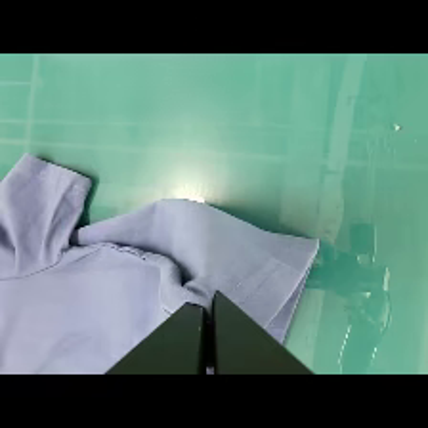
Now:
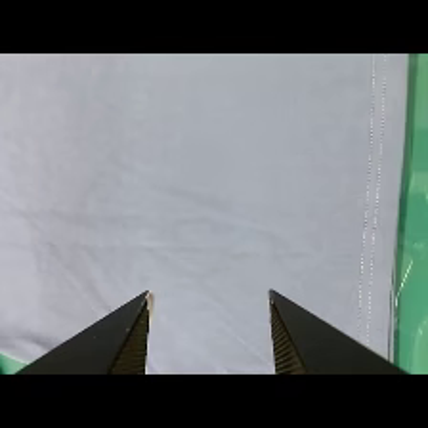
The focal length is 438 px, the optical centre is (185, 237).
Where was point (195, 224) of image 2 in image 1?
hidden
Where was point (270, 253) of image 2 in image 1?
hidden
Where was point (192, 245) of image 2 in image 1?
hidden
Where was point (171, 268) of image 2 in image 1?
hidden
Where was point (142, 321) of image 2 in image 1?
on the gripper
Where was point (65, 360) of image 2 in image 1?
on the gripper
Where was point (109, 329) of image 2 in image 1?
on the gripper
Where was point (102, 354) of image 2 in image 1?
on the gripper
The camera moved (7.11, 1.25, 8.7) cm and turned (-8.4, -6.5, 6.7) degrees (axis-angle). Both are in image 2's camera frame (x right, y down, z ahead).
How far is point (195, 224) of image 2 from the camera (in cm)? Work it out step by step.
In image 1: hidden, so can't triangulate
Depth by eye ≈ 36.7 cm
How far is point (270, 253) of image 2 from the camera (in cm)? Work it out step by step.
In image 1: hidden, so can't triangulate
Depth by eye ≈ 34.5 cm
